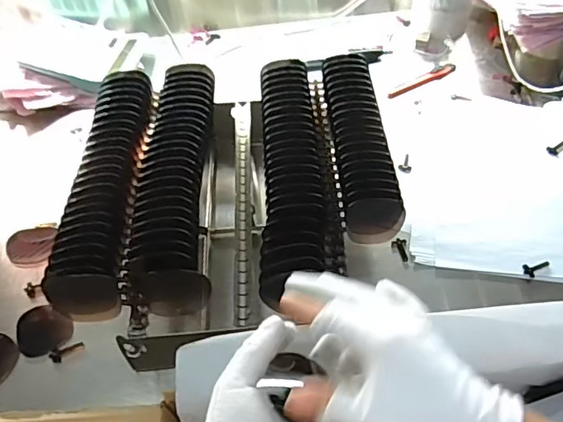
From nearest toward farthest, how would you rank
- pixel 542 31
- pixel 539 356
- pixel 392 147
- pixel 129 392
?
1. pixel 539 356
2. pixel 129 392
3. pixel 392 147
4. pixel 542 31

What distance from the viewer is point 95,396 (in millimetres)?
480

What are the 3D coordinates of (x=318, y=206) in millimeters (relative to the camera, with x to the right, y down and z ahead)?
(34, -4, 459)

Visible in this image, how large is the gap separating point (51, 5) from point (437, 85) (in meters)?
0.590

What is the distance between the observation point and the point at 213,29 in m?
0.850

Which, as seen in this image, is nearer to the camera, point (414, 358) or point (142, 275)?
point (414, 358)

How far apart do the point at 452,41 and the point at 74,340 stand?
67.4 centimetres

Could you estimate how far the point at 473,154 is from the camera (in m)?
0.629

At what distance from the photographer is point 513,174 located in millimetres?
599

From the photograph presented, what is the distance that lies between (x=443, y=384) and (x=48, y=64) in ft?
2.256

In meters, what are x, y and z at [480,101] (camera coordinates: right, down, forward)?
(0.275, -0.150, 0.695)

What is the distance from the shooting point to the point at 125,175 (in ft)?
1.650

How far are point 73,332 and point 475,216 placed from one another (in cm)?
43.1

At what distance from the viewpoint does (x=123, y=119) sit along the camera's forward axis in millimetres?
548

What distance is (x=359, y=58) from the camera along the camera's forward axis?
0.591 m

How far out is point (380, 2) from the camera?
2.931 feet

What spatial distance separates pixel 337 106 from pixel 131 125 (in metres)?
0.208

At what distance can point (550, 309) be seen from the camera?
399 millimetres

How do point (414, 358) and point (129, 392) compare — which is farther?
point (129, 392)

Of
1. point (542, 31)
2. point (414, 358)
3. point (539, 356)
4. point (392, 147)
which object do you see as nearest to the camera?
point (414, 358)

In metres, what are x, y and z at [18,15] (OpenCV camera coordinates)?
(-0.392, -0.291, 0.851)

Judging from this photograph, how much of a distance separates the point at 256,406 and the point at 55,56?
2.085 feet

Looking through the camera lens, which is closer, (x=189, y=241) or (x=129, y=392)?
(x=189, y=241)
